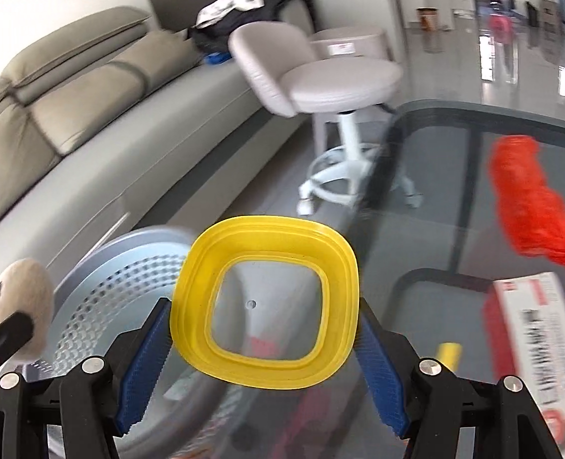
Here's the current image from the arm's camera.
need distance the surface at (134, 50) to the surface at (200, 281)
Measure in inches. approx 51.4 inches
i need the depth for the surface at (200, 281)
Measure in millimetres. The surface at (200, 281) sits about 124 millimetres away.
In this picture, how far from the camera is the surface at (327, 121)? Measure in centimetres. About 106.9 centimetres from the camera.
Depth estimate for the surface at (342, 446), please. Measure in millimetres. The depth is 156 millimetres.
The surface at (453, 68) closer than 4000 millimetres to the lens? yes
